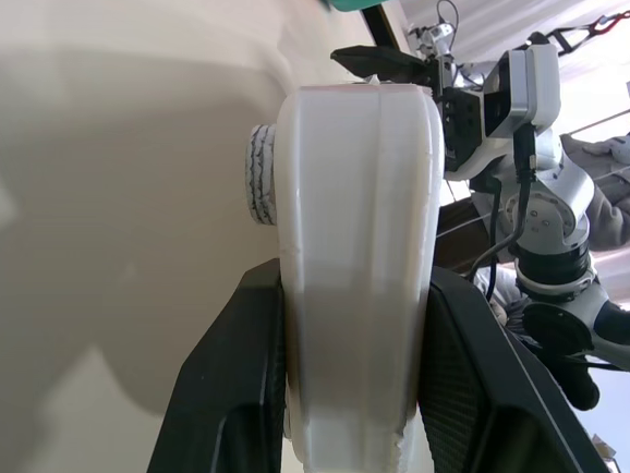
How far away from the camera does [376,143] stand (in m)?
0.073

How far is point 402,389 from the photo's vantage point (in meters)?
0.079

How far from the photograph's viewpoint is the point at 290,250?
0.074 meters

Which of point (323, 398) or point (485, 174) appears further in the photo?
point (485, 174)

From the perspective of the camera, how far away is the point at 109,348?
0.305ft

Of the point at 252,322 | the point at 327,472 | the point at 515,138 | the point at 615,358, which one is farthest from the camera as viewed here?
the point at 615,358

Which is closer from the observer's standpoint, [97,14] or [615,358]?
[97,14]

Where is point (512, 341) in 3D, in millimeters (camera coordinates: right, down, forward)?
(30, 16, 66)

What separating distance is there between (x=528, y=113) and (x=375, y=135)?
194 millimetres

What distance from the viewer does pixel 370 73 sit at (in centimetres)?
28.1

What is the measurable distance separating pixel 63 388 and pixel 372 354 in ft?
0.199

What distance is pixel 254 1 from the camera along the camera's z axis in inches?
8.88

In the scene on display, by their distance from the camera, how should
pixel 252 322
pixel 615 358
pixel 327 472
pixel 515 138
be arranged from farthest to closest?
pixel 615 358
pixel 515 138
pixel 327 472
pixel 252 322

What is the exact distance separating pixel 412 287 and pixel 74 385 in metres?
0.069

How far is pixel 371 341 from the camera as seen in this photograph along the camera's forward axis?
2.97 inches

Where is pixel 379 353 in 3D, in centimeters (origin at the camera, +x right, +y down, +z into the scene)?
(1.1, 2.1, 7.6)

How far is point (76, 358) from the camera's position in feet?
0.287

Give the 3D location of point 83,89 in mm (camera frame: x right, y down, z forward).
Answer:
(-59, -38, 110)

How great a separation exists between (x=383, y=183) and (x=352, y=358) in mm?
31

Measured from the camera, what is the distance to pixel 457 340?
0.064 metres

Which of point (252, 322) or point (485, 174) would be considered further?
point (485, 174)

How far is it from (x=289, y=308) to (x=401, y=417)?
31mm

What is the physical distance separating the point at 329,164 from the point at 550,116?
20.6 centimetres
